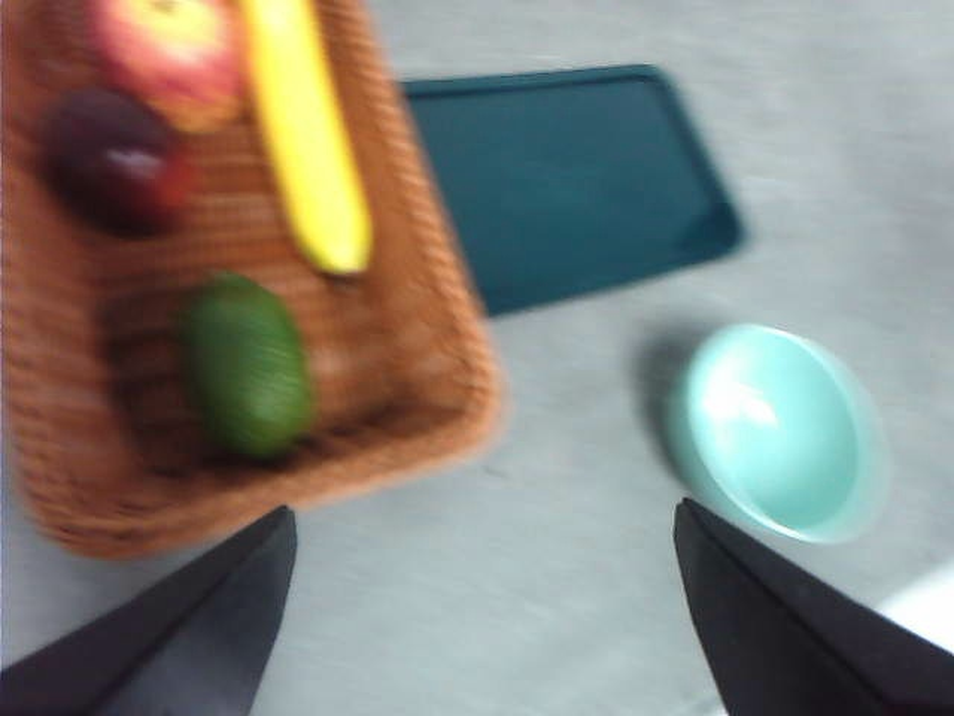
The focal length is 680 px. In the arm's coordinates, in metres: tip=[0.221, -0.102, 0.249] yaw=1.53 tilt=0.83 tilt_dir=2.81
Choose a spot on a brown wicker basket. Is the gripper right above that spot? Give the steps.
Brown wicker basket: at (434, 375)
Going straight down, the gripper lands at: (349, 612)
Offset right in the picture ≈ 0.030 m
Offset up in the picture ≈ 0.110 m
Picture right, in the arm's axes = (cos(yaw), sin(yaw)) = (cos(1.53), sin(1.53)) = (0.041, 0.999)
Picture up, in the arm's axes = (-sin(yaw), cos(yaw)) = (-0.999, 0.041)
Move = offset right × picture right + offset up × picture up = 0.030 × (0.041, 0.999) + 0.110 × (-0.999, 0.041) = (-0.109, 0.034) m
New position = tip + move = (0.221, -0.102) + (-0.109, 0.034) = (0.112, -0.068) m
Distance to move = √((-0.109)² + 0.034²) = 0.114 m
Lined up (within 0.02 m)? 0.114 ≥ 0.02, so no
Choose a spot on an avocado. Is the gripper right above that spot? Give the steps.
Avocado: at (246, 366)
Going straight down, the gripper lands at: (349, 612)
Offset right in the picture ≈ -0.058 m
Offset up in the picture ≈ 0.093 m
Picture right, in the arm's axes = (cos(yaw), sin(yaw)) = (cos(1.53), sin(1.53)) = (0.041, 0.999)
Picture up, in the arm's axes = (-sin(yaw), cos(yaw)) = (-0.999, 0.041)
Move = offset right × picture right + offset up × picture up = -0.058 × (0.041, 0.999) + 0.093 × (-0.999, 0.041) = (-0.095, -0.054) m
New position = tip + move = (0.221, -0.102) + (-0.095, -0.054) = (0.126, -0.156) m
Distance to move = √((-0.095)² + (-0.054)²) = 0.109 m
Lined up (within 0.02 m)? 0.109 ≥ 0.02, so no
